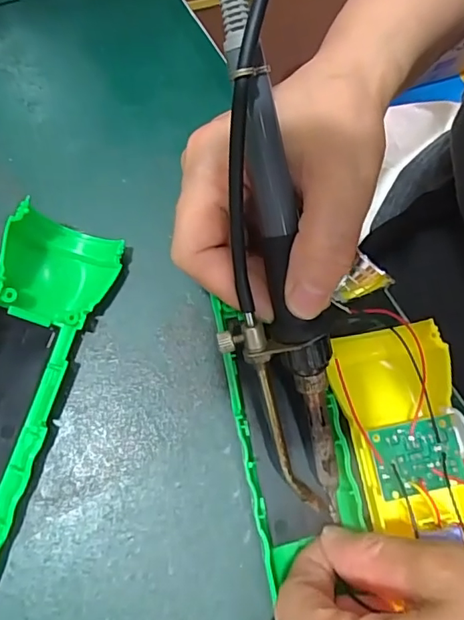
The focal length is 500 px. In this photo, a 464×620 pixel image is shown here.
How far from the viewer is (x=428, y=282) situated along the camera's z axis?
0.312 metres

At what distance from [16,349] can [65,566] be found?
0.294ft

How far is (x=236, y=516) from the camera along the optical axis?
0.228m

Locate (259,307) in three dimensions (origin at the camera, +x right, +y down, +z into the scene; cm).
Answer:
(1.0, -0.2, 19.1)

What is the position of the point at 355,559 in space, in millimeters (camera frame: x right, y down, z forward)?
(44, 87, 197)

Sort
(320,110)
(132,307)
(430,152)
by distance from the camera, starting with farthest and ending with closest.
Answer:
(430,152) > (132,307) > (320,110)

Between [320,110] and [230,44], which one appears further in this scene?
[320,110]

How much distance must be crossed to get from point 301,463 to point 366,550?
0.041m

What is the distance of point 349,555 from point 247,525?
0.046 meters

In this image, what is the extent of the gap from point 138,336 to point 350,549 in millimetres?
122

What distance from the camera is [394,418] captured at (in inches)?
9.12

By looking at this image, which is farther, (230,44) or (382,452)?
(382,452)

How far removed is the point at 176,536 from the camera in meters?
0.226

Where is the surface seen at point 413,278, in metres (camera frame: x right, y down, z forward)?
(0.113, -0.022, 0.315)

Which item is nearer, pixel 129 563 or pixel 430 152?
pixel 129 563

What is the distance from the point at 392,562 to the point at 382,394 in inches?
2.79

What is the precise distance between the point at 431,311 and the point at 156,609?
8.40 inches

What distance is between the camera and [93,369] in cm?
23.6

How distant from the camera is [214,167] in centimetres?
17.3

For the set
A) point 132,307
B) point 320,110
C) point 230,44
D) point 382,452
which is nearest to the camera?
point 230,44

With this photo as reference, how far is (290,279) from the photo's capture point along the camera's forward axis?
17.3 cm

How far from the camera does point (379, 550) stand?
0.629ft

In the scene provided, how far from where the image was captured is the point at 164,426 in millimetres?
234
